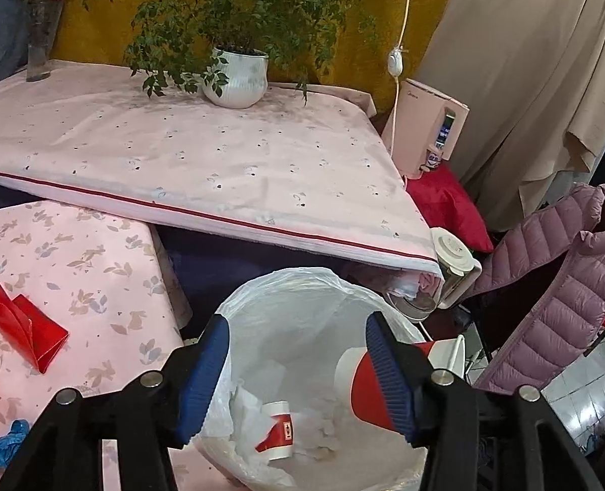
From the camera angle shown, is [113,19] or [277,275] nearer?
[277,275]

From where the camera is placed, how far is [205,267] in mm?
612

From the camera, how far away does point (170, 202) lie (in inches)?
14.41

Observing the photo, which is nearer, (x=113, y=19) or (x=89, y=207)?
(x=89, y=207)

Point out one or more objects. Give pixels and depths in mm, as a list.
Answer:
- lined bin [295, 292]: 350 mm
- tabletop [103, 263]: 301 mm
- small cup [277, 431]: 362 mm

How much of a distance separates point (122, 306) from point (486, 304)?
2.853 ft

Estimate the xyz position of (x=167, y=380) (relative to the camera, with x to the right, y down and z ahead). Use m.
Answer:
(-0.038, 0.039, 0.077)

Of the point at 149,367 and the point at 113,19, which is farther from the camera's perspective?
the point at 113,19

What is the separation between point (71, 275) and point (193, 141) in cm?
32.3

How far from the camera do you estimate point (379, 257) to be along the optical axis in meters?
0.413

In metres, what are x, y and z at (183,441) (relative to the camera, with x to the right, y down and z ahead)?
(-0.030, 0.051, 0.064)

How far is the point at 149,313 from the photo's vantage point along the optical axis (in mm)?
279

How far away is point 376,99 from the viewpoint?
856 mm

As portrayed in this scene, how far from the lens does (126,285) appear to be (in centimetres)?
29.2

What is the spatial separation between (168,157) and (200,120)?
178 mm

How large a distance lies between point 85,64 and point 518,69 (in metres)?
1.473

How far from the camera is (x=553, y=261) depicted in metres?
0.572

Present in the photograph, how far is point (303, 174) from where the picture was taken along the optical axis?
0.509 metres
